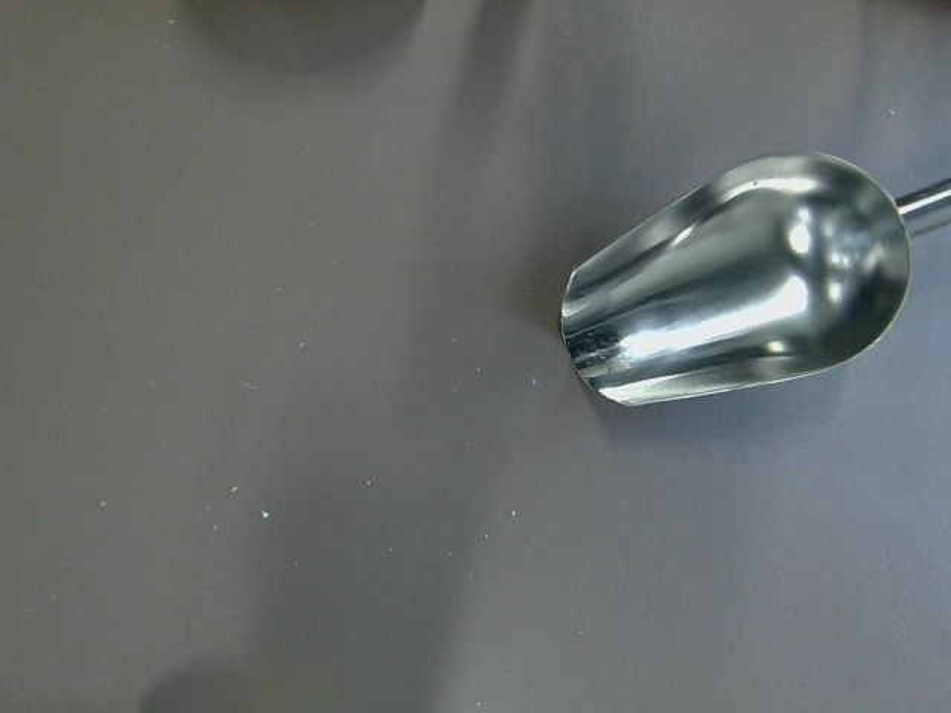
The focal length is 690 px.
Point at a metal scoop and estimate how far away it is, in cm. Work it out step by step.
Position in the image: (736, 282)
Edge pixels: (736, 167), (783, 379)
Apparent span = √((783 - 736)² + (379 - 167)²) = 217 px
True span ≈ 9.6 cm
Depth = focal length · true span / apparent span = 690 · 9.6 / 217 = 30.5 cm
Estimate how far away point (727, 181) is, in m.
0.31
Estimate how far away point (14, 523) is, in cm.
32.9
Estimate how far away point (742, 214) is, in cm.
30.3
